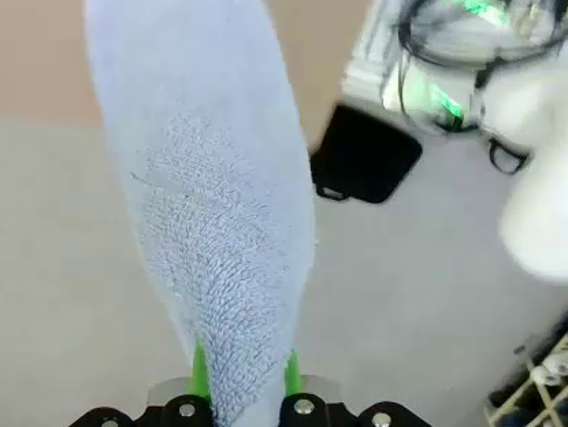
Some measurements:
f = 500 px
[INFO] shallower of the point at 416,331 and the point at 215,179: The point at 215,179
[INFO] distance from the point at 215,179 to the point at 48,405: 269 centimetres
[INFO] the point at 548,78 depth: 45 centimetres
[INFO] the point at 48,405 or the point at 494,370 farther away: The point at 494,370
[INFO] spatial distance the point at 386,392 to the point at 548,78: 247 centimetres
